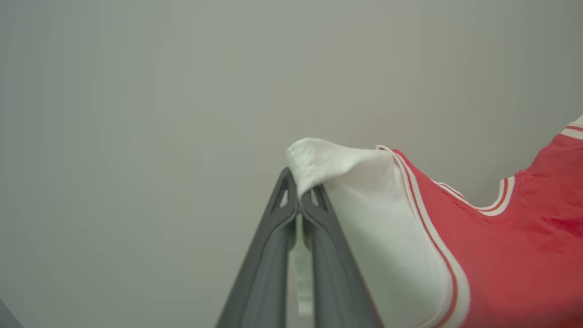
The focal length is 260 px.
Question: Find the distance between the surface at (185, 96) and the camera. Use mm. Use a full sentence.
Answer: The estimated depth of the surface at (185, 96) from the camera is 349 mm.

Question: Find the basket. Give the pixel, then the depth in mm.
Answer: The camera can't see the basket from here.

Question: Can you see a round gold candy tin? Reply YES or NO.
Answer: NO

